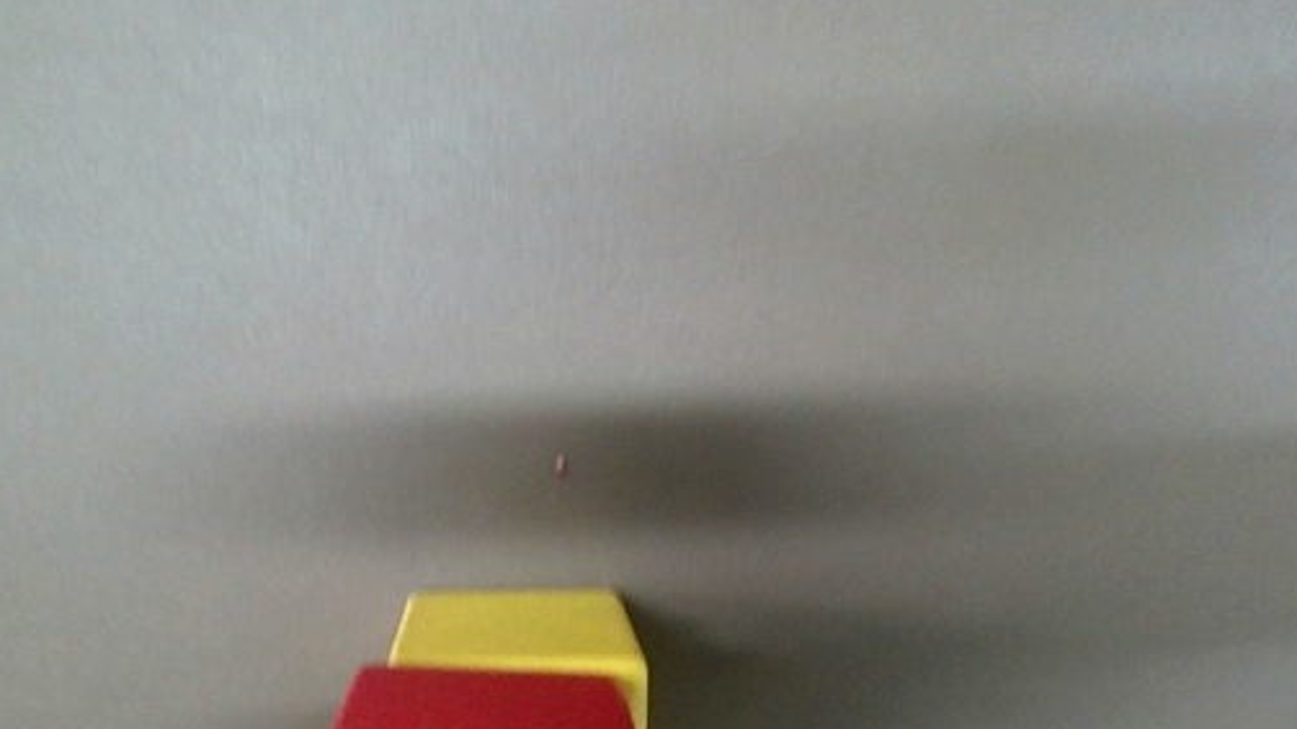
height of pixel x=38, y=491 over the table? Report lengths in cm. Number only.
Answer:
0.0
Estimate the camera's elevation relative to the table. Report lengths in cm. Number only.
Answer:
23.1
